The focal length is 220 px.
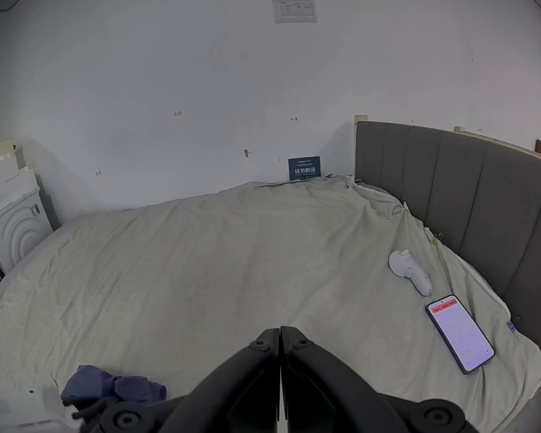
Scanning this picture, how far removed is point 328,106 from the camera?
1.059 m

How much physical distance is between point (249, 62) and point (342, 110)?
1.802 ft

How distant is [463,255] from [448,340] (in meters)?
0.230

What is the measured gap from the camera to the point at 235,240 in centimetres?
63.5

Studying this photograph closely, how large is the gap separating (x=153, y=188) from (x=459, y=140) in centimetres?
141.1

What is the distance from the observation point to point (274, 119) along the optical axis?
1.086m

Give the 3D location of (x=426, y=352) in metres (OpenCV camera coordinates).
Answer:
(0.252, 0.218, 0.247)

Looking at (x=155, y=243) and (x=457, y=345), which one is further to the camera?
(x=155, y=243)

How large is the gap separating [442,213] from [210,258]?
631mm

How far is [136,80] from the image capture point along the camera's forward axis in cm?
93.3

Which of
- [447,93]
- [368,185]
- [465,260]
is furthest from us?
[447,93]

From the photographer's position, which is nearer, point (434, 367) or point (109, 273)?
point (434, 367)

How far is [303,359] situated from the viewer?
6.9cm

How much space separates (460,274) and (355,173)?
2.630 ft

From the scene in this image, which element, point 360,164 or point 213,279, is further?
point 360,164

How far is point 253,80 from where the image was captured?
0.995 metres

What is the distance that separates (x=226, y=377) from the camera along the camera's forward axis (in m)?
0.060

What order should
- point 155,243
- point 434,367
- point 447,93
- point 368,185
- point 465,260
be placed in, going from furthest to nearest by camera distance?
1. point 447,93
2. point 368,185
3. point 155,243
4. point 465,260
5. point 434,367

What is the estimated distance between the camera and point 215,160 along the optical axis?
1159mm

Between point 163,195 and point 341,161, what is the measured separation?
1.060 metres

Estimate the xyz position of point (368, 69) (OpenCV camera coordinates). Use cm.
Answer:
(52.1, -82.9, 96.3)

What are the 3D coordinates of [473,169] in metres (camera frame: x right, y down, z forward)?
(0.439, -0.115, 0.334)

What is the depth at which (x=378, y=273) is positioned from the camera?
430 millimetres
